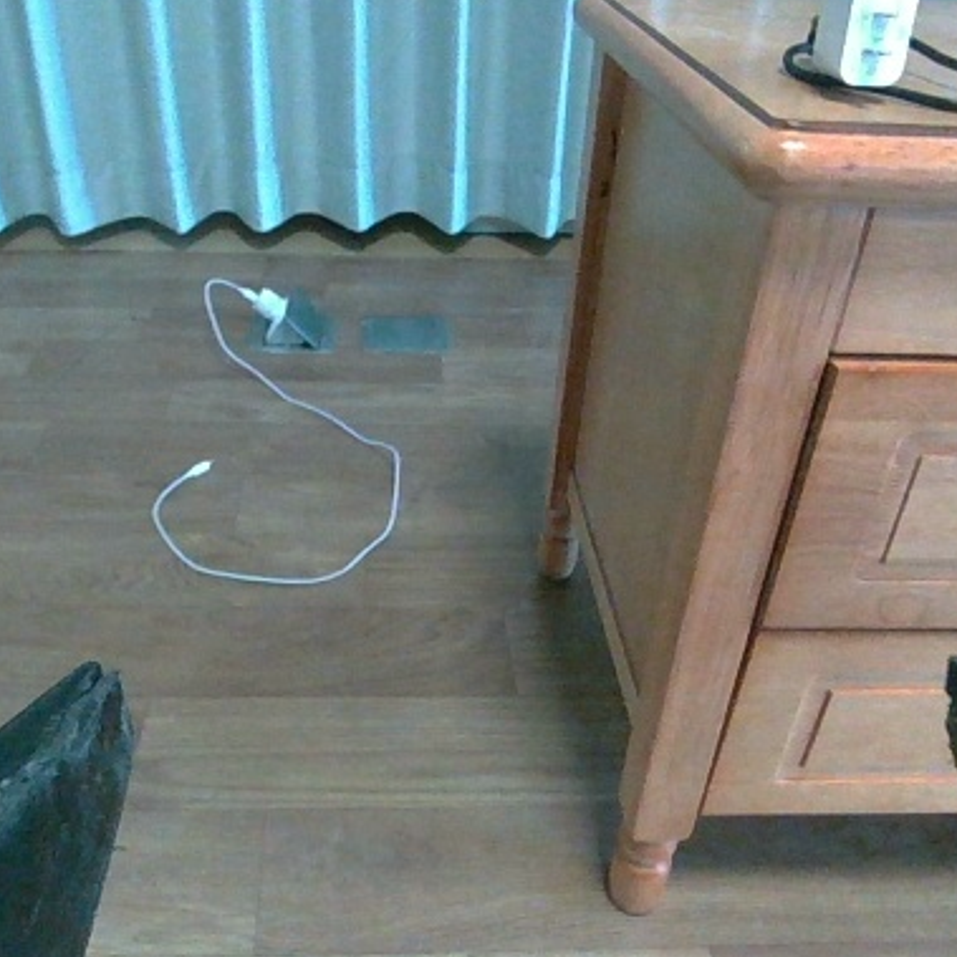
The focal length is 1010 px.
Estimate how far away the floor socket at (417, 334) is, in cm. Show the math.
Physical size ≈ 12.5 cm
Endpoints: (362, 334), (448, 334)
Apparent size = 448 - 362 = 86 px
Distance from the camera = focal length × physical size / apparent size = 1010 × 12.5 / 86 = 146.8 cm
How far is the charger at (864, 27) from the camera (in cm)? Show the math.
Physical size ≈ 3.5 cm
Endpoints: (819, 18), (911, 37)
Apparent size = √((911 - 819)² + (37 - 18)²) = 94 px
Distance from the camera = focal length × physical size / apparent size = 1010 × 3.5 / 94 = 37.6 cm
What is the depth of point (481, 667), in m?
0.876
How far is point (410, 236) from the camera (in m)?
1.833
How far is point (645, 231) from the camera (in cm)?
60.0
